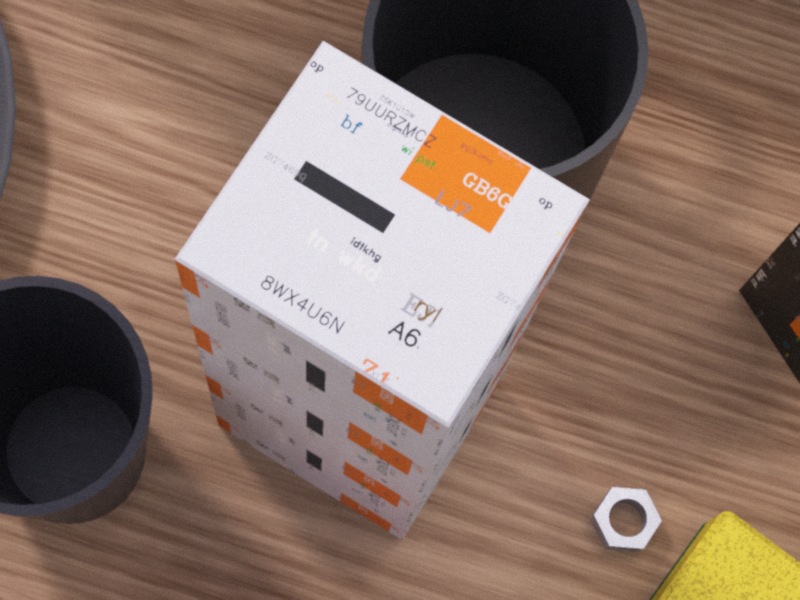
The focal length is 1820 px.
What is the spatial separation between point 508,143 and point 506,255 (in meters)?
0.226

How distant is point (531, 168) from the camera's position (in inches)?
16.39

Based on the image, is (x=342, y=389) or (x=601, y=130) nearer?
(x=342, y=389)

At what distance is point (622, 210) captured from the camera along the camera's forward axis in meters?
0.632

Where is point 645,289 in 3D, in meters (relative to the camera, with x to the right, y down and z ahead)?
(0.084, -0.004, 0.626)

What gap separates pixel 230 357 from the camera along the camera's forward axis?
1.569 feet

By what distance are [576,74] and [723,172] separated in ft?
0.221

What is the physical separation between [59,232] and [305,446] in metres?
0.137

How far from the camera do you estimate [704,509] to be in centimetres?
60.8

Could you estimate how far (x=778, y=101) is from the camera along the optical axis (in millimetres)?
645

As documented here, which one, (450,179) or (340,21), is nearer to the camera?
(450,179)

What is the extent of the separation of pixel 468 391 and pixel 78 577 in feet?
0.769

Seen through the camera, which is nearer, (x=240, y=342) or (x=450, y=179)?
(x=450, y=179)

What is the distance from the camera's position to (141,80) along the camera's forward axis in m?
0.636

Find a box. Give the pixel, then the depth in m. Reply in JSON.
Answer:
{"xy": [368, 285], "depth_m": 0.408}

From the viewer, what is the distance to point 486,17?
0.608m

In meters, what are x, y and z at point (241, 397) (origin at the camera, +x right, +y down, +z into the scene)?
(-0.046, 0.028, 0.526)

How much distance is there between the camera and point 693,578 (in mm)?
573

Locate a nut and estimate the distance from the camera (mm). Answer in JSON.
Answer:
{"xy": [644, 511], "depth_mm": 598}
